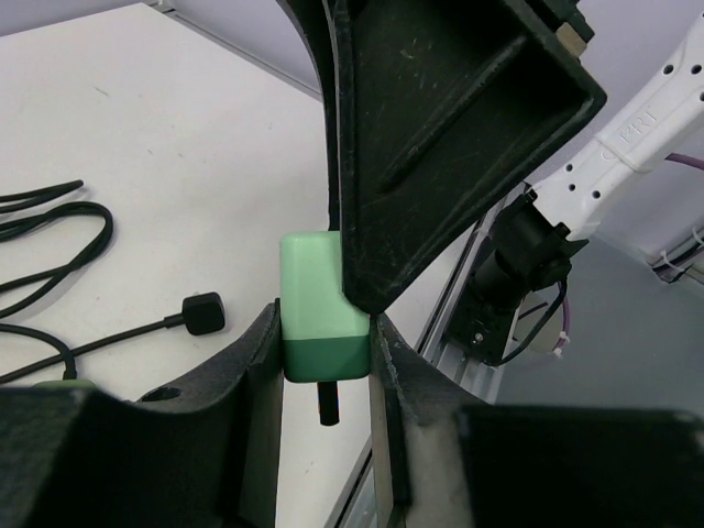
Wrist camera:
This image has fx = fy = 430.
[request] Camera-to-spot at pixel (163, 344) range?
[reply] Approx. 391 mm
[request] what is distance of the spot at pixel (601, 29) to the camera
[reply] Approx. 554 mm
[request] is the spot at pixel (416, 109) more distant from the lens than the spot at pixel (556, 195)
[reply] No
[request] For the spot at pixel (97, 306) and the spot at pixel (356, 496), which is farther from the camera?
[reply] The spot at pixel (97, 306)
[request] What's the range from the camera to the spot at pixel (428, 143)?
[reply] Approx. 108 mm
